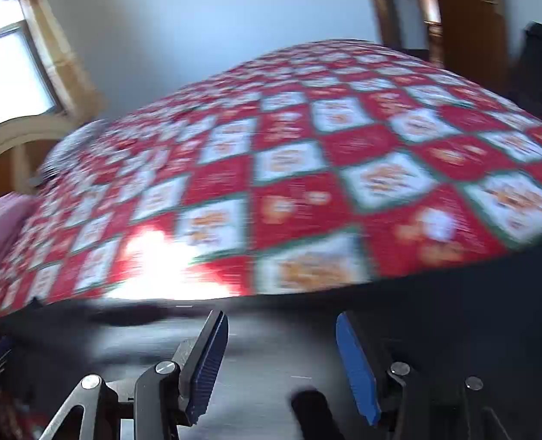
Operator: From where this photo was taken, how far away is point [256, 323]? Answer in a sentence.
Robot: The distance between the camera and point [256, 323] comes out to 16.8 centimeters.
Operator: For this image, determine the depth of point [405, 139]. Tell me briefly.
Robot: Point [405, 139] is at a depth of 28.8 centimeters.
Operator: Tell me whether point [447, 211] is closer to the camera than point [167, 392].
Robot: No.
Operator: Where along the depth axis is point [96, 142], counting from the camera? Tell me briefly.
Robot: Point [96, 142] appears at a camera distance of 108.6 centimeters.
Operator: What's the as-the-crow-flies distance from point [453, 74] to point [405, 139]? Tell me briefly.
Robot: Point [453, 74] and point [405, 139] sit about 45.9 centimeters from each other.
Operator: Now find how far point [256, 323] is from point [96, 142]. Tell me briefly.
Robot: From point [96, 142] to point [256, 323] it is 135.1 centimeters.
